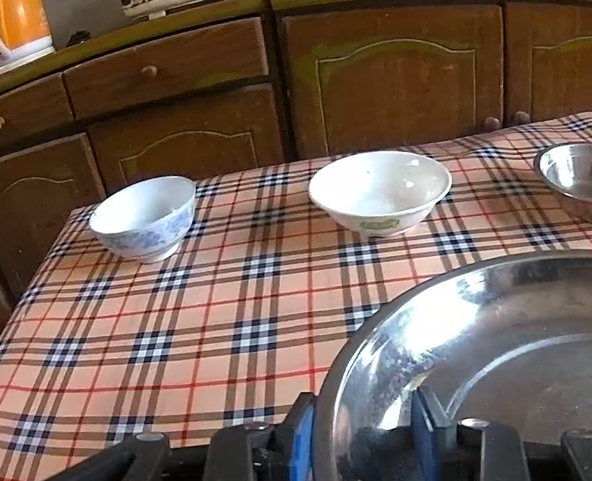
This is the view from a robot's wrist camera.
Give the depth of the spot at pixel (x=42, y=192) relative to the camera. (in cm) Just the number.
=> 91.8
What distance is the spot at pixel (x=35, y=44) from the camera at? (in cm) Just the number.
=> 90.4
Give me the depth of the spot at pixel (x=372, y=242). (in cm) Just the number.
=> 50.6
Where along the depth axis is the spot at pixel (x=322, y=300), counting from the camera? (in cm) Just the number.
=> 44.3
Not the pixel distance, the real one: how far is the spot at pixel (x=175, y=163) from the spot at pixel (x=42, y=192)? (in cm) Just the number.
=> 31.1
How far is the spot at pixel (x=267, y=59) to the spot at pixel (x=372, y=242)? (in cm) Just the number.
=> 45.5
